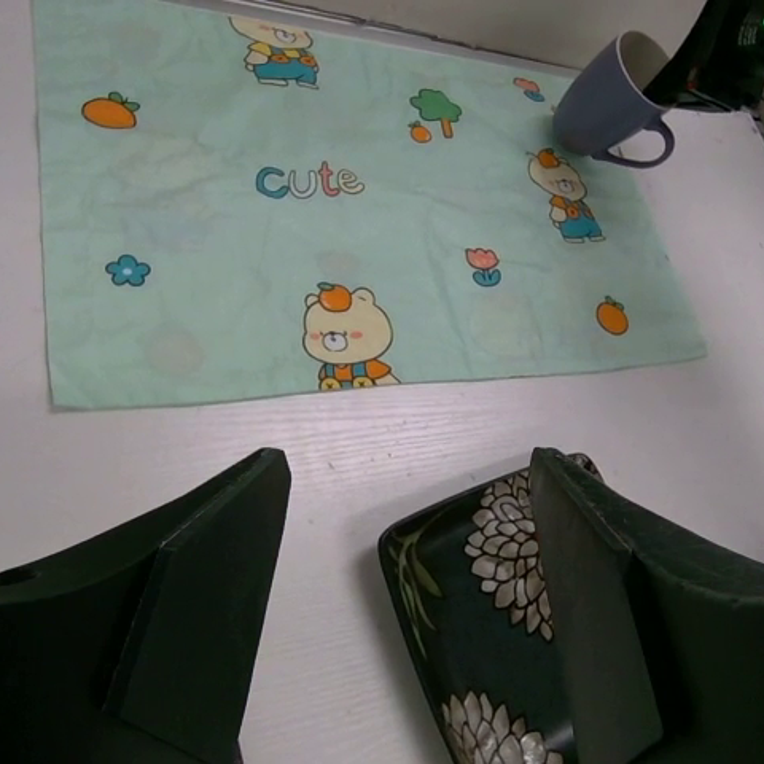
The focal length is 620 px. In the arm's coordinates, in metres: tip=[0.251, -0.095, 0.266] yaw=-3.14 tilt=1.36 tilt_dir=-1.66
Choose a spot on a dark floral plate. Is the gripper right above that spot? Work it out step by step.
Dark floral plate: at (462, 565)
Where the gripper would land: (254, 597)
Gap right in the picture ~ 0.132 m
Gap up in the picture ~ 0.026 m
Picture right, in the arm's axes = (cos(yaw), sin(yaw)) = (cos(-3.14), sin(-3.14)) = (-1.000, -0.002)
Picture up, in the arm's axes = (-sin(yaw), cos(yaw)) = (0.002, -1.000)
Move = gap right * picture right + gap up * picture up = 0.132 * (-1.000, -0.002) + 0.026 * (0.002, -1.000) = (-0.132, -0.026) m
Goal = tip + move = (0.251, -0.095) + (-0.132, -0.026) = (0.119, -0.121) m
Distance to move = sqrt((-0.132)**2 + (-0.026)**2) = 0.135 m
Lined up (within 0.02 m)? 0.135 >= 0.02, so no
